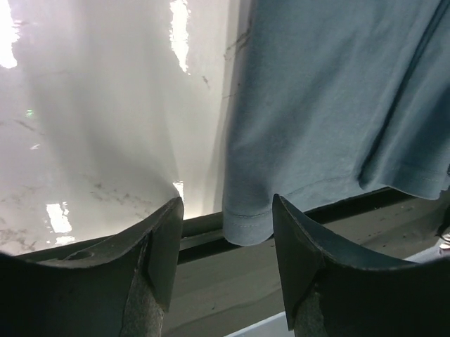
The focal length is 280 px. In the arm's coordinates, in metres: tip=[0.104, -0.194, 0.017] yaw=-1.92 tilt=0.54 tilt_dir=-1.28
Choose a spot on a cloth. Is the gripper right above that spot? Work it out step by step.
Cloth: at (339, 117)
Spot straight below the gripper: (216, 191)
Error right in the image ≈ 0.077 m
Error up in the image ≈ 0.035 m
Image right, in the arm's axes = (cos(yaw), sin(yaw)) = (cos(-1.92), sin(-1.92)) = (-0.342, -0.940)
Image up, in the arm's axes = (-sin(yaw), cos(yaw)) = (0.940, -0.342)
Move = error right × image right + error up × image up = 0.077 × (-0.342, -0.940) + 0.035 × (0.940, -0.342) = (0.007, -0.084) m
New position = tip + move = (0.104, -0.194) + (0.007, -0.084) = (0.111, -0.278) m
Distance to move = √(0.007² + (-0.084)²) = 0.084 m
Lined up (within 0.02 m)? 0.084 ≥ 0.02, so no
